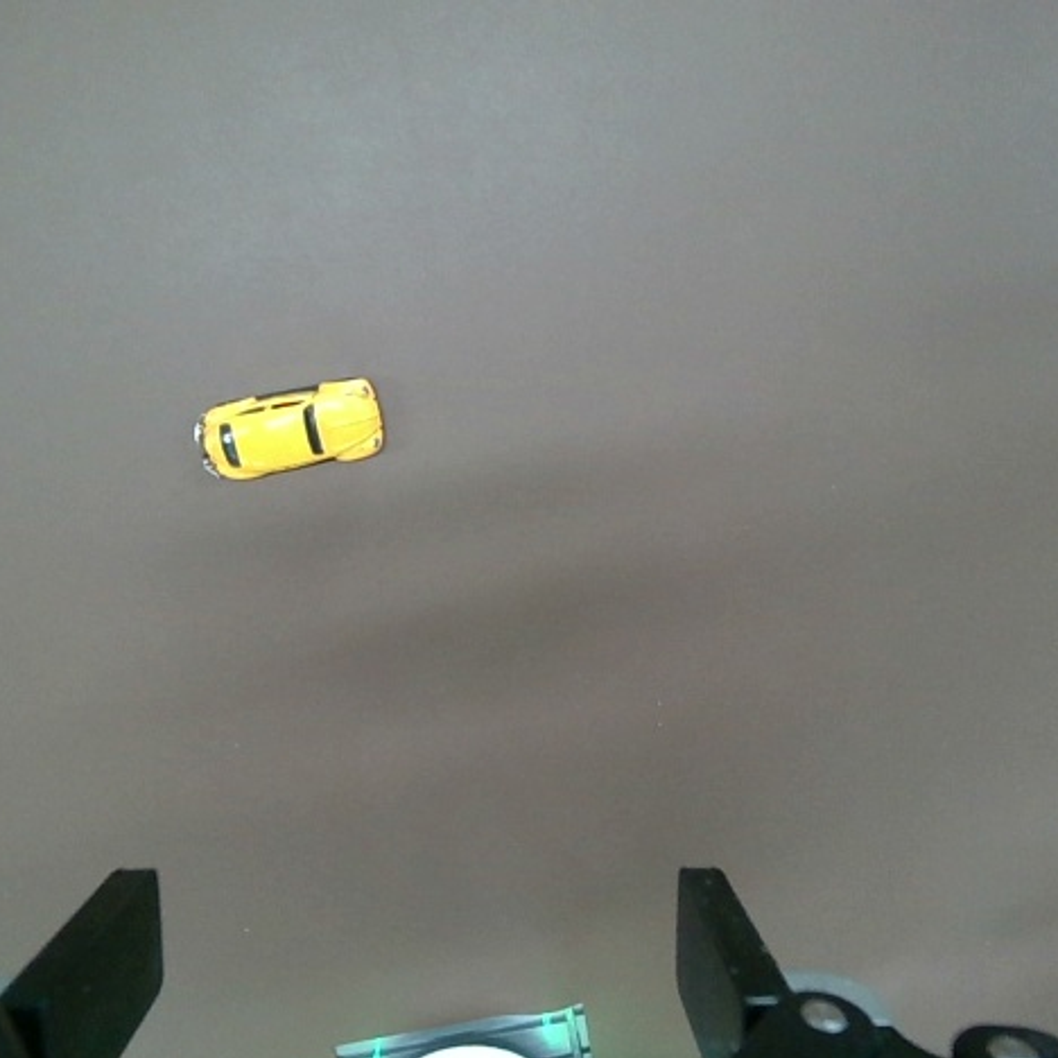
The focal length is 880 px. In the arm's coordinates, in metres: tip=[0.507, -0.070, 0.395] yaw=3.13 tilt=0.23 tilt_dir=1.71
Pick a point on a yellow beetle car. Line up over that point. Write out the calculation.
Yellow beetle car: at (281, 430)
Where the gripper would land: (435, 452)
Gap right in the picture ≈ -0.087 m
Gap up in the picture ≈ 0.021 m
Picture right, in the arm's axes = (cos(yaw), sin(yaw)) = (cos(3.13), sin(3.13)) = (-1.000, 0.012)
Picture up, in the arm's axes = (-sin(yaw), cos(yaw)) = (-0.012, -1.000)
Move = gap right × picture right + gap up × picture up = -0.087 × (-1.000, 0.012) + 0.021 × (-0.012, -1.000) = (0.087, -0.022) m
Target = tip + move = (0.507, -0.070) + (0.087, -0.022) = (0.594, -0.092) m
Distance to move = √(0.087² + (-0.022)²) = 0.090 m
Lined up before moving (within 0.02 m)? 0.090 ≥ 0.02, so no
